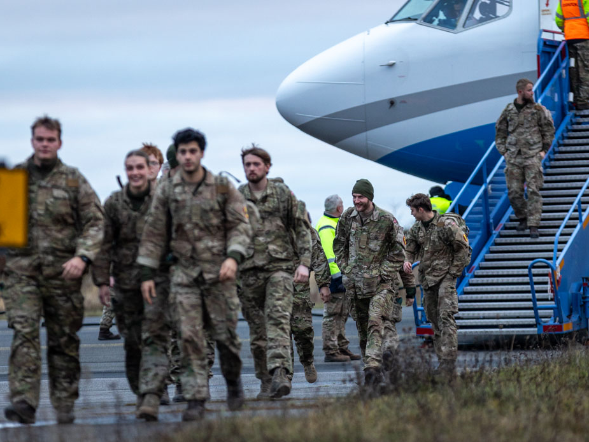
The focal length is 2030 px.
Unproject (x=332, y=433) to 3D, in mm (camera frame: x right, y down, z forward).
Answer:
(200, 1110, 10624)

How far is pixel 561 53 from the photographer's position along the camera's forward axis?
29341 mm

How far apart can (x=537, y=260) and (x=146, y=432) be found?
11583mm

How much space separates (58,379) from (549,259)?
12.0 meters

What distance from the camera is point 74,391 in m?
14.1

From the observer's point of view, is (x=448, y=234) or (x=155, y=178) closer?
(x=155, y=178)

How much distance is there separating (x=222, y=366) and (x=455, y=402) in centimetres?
193

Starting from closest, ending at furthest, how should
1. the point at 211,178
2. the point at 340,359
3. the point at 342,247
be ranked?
the point at 211,178 → the point at 342,247 → the point at 340,359

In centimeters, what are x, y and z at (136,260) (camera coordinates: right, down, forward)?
(-110, 27, 1413)

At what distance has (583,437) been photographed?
36.6 feet

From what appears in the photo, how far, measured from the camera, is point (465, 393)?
46.0 ft

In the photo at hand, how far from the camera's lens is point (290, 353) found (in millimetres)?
16563

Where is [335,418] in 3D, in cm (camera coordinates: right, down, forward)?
(24, 115, 1183)

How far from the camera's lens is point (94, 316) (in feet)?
139

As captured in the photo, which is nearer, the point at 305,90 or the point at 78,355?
the point at 78,355

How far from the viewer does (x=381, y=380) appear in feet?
52.9

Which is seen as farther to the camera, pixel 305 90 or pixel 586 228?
pixel 305 90

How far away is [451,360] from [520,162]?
8252 millimetres

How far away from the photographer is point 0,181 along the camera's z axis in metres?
10.7

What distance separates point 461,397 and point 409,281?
21.9 feet

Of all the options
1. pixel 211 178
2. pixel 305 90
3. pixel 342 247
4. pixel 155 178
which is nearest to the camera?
pixel 211 178

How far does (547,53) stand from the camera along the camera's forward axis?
2914 centimetres

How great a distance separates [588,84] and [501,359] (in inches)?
416
